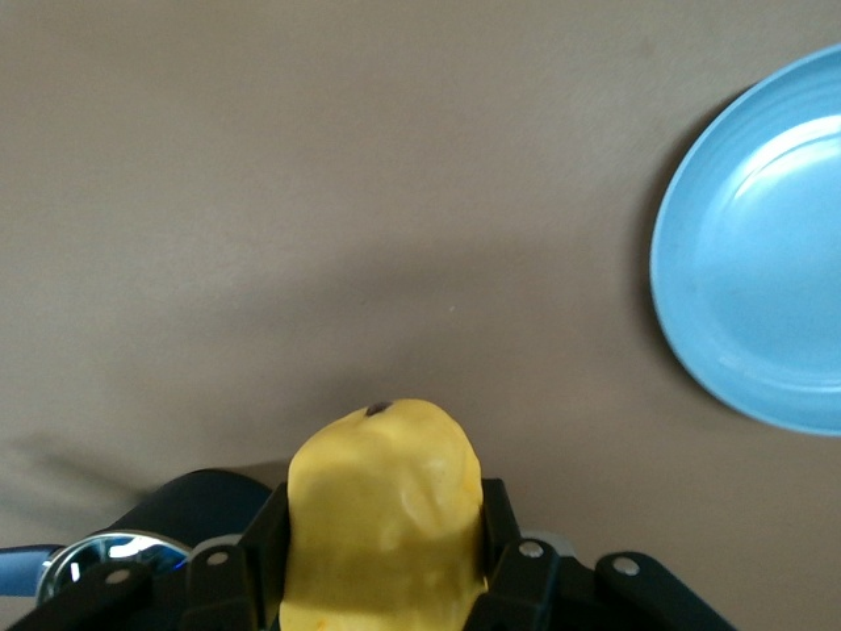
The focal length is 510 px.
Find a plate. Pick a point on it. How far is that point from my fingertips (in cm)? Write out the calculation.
Where the fingertips would meet: pixel (390, 502), depth ≈ 16.4 cm
Plate: pixel (745, 242), depth ≈ 27.3 cm
Ahead = object depth - fingertip depth = 27.3 - 16.4 = 10.9 cm
Right of the fingertips ≈ 18.5 cm
Down from the fingertips ≈ -10.0 cm
Distance = √(ahead² + right² + down²) = √(10.9² + 18.5² + (-10.0)²) = 23.7 cm
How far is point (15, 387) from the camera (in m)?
0.40
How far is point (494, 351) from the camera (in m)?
0.32
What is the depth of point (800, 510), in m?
0.31
